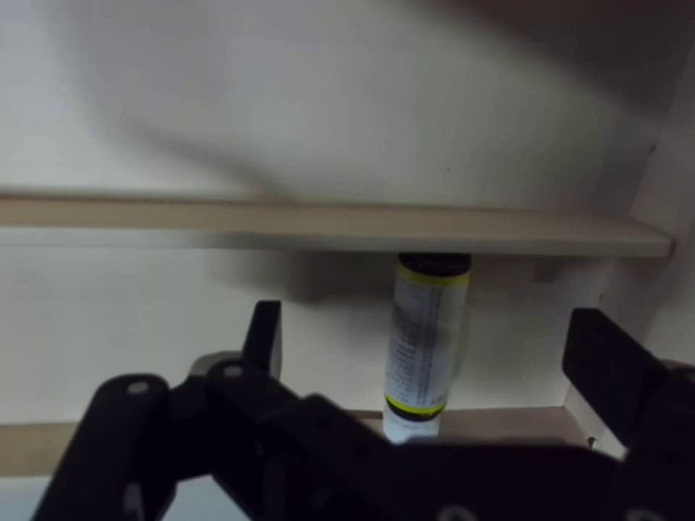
Quick one: point [50, 51] or point [255, 281], which is farther out from the camera?
Point [255, 281]
Quick one: point [533, 71] or point [546, 409], which is farther out from the camera?
Point [546, 409]
What distance separates the yellow-banded vial at [423, 344] from the camera?
About 17.7 centimetres
Let me know the depth of point [215, 284].
About 17.7 centimetres
If I'm looking through this camera, how far away is point [531, 173]?
About 18.0 centimetres
depth from camera for point [575, 373]
About 15.7 centimetres
